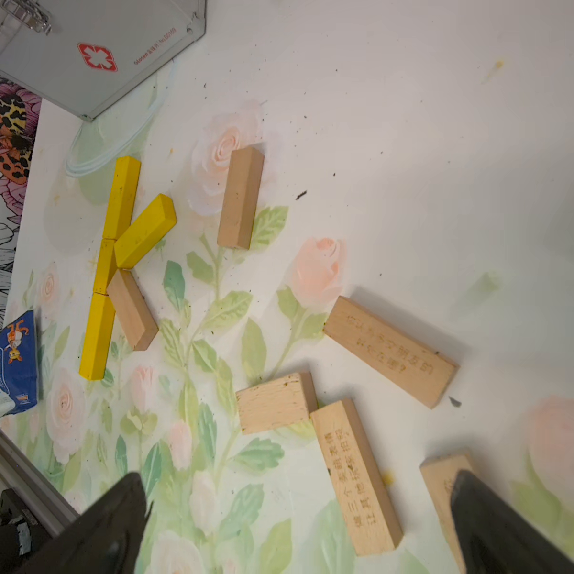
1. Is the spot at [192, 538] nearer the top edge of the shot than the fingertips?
No.
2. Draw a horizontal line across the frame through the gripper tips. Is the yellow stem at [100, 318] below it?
No.
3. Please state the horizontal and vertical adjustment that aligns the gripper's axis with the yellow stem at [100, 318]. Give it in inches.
It's 8.9 inches left and 3.7 inches down.
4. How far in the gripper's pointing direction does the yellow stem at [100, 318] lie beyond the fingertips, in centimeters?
Roughly 25.3 centimeters ahead of the tips.
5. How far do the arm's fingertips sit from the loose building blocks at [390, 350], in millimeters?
Roughly 104 millimeters.
